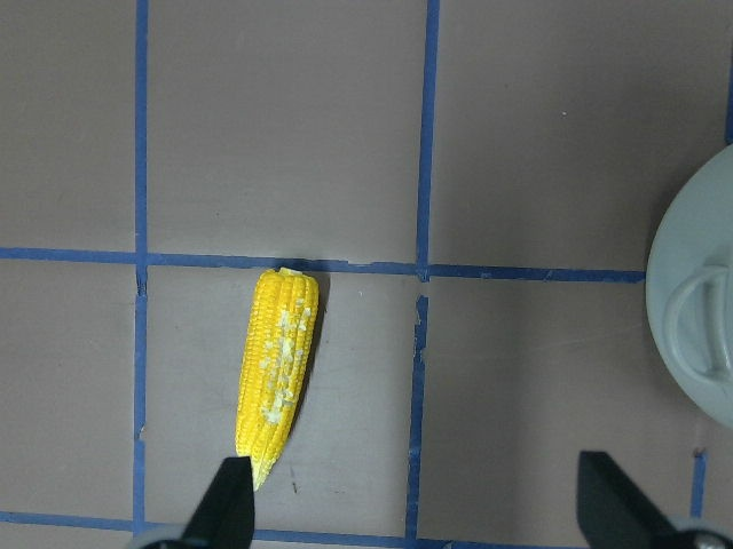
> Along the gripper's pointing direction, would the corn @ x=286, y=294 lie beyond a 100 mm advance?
Yes.
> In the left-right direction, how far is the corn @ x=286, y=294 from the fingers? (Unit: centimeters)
Roughly 7.6 cm to the left for the corn @ x=286, y=294.
